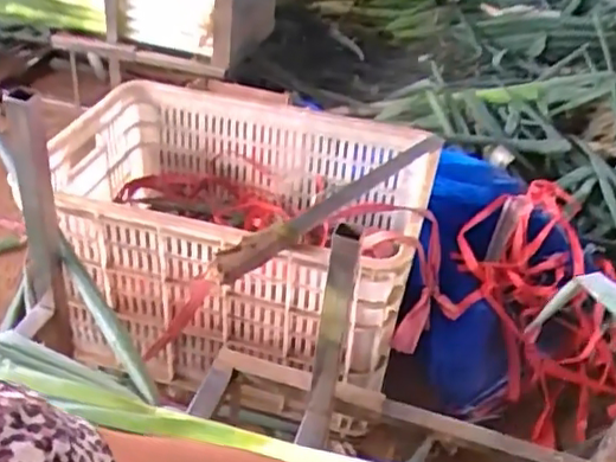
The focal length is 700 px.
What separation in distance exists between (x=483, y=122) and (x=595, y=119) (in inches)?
11.19

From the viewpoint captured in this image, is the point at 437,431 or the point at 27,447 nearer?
the point at 27,447

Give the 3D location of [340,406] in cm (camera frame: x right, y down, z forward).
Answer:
(3.6, 19.6, 78.7)

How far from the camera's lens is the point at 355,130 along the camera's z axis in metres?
1.053

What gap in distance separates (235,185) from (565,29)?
3.748ft

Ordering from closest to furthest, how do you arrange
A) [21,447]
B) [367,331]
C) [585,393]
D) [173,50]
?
[21,447], [367,331], [585,393], [173,50]

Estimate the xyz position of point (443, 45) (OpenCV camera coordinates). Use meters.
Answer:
(0.342, -0.468, 1.787)

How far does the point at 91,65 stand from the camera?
1.677 m

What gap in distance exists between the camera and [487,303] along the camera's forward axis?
1.075 m

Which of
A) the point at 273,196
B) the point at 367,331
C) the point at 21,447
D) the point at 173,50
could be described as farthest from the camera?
the point at 173,50

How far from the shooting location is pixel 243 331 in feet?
3.076

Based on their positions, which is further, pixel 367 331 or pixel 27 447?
pixel 367 331

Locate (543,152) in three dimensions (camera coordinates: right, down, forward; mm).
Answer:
(489, -164, 1482)

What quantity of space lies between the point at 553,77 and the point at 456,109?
0.220 metres

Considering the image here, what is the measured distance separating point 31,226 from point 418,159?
0.513 meters

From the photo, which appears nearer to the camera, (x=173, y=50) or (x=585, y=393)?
(x=585, y=393)

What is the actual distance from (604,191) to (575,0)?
763mm

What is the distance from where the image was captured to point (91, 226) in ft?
2.953

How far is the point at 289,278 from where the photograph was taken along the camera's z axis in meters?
0.860

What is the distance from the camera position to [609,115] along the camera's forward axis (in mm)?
1549

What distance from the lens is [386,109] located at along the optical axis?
152.3 cm

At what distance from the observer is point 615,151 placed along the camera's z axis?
1512 mm

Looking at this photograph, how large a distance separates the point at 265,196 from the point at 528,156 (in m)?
0.573
